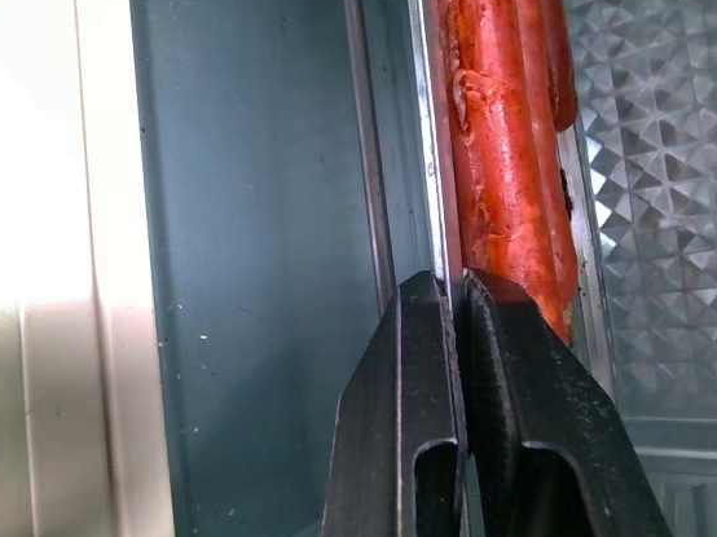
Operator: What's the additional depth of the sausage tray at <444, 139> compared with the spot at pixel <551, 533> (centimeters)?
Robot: 4.0 centimeters
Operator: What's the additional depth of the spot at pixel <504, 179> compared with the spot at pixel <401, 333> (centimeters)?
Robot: 2.1 centimeters
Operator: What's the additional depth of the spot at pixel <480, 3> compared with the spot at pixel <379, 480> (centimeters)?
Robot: 4.4 centimeters
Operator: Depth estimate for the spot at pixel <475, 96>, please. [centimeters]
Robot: 9.9 centimeters
